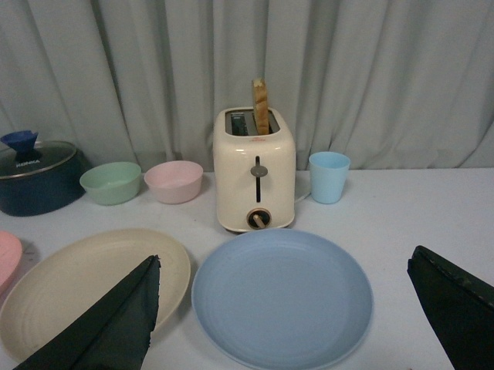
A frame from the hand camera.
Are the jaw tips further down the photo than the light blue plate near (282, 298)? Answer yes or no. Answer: No.
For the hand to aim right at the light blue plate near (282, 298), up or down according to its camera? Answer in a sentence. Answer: Nudge it down.
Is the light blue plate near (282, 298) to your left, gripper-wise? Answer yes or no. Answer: no
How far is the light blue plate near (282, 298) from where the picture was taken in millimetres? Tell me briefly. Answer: 401 mm from the camera.
